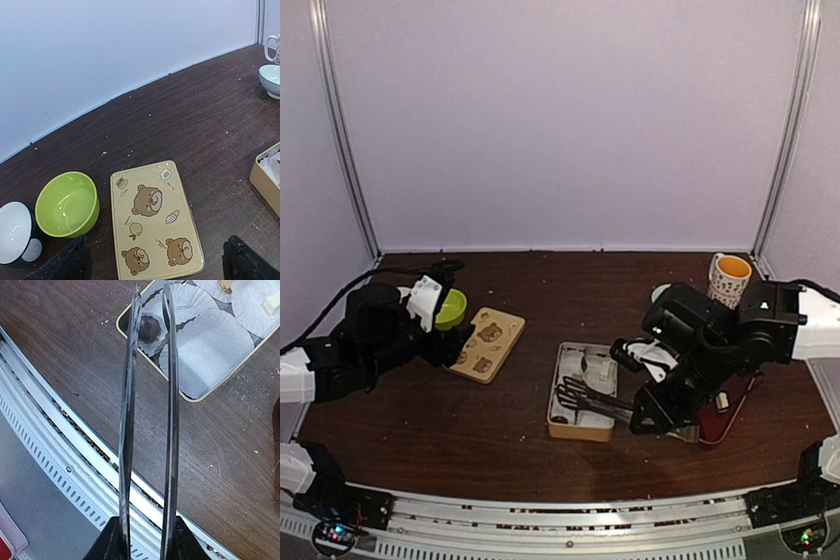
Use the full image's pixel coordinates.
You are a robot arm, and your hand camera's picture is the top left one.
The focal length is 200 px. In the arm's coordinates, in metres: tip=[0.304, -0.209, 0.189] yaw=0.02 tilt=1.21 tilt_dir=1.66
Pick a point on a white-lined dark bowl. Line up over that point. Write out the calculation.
White-lined dark bowl: pixel (10, 233)
Spot straight below the gripper: (180, 279)
Gap right in the image ≈ -0.292 m
Gap up in the image ≈ 0.041 m
Image right, in the arm's axes = (cos(yaw), sin(yaw)) = (cos(0.02), sin(0.02)) = (1.000, 0.020)
Image up, in the arm's axes = (-sin(yaw), cos(yaw)) = (-0.020, 1.000)
Move = gap right * image right + gap up * image up = -0.292 * (1.000, 0.020) + 0.041 * (-0.020, 1.000) = (-0.293, 0.035) m
Target = tip + move = (0.304, -0.209) + (-0.293, 0.035) = (0.011, -0.174) m
Length of the move = sqrt((-0.293)^2 + 0.035^2) = 0.295 m
Lined up to begin with (within 0.02 m)? 0.295 >= 0.02, so no
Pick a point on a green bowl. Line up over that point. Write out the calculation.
Green bowl: pixel (68, 204)
Spot straight below the gripper: (180, 279)
Gap right in the image ≈ -0.187 m
Gap up in the image ≈ 0.115 m
Image right, in the arm's axes = (cos(yaw), sin(yaw)) = (cos(0.02), sin(0.02)) = (1.000, 0.020)
Image up, in the arm's axes = (-sin(yaw), cos(yaw)) = (-0.020, 1.000)
Move = gap right * image right + gap up * image up = -0.187 * (1.000, 0.020) + 0.115 * (-0.020, 1.000) = (-0.189, 0.111) m
Target = tip + move = (0.304, -0.209) + (-0.189, 0.111) = (0.115, -0.098) m
Length of the move = sqrt((-0.189)^2 + 0.111^2) = 0.219 m
Lined up to begin with (within 0.02 m)? 0.219 >= 0.02, so no
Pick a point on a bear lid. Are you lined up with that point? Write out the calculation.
Bear lid: pixel (153, 218)
Spot straight below the gripper: (180, 279)
Gap right in the image ≈ -0.035 m
Gap up in the image ≈ 0.088 m
Image right, in the arm's axes = (cos(yaw), sin(yaw)) = (cos(0.02), sin(0.02)) = (1.000, 0.020)
Image up, in the arm's axes = (-sin(yaw), cos(yaw)) = (-0.020, 1.000)
Move = gap right * image right + gap up * image up = -0.035 * (1.000, 0.020) + 0.088 * (-0.020, 1.000) = (-0.037, 0.087) m
Target = tip + move = (0.304, -0.209) + (-0.037, 0.087) = (0.267, -0.122) m
Length of the move = sqrt((-0.037)^2 + 0.087^2) = 0.095 m
Lined up (within 0.02 m)? 0.095 >= 0.02, so no
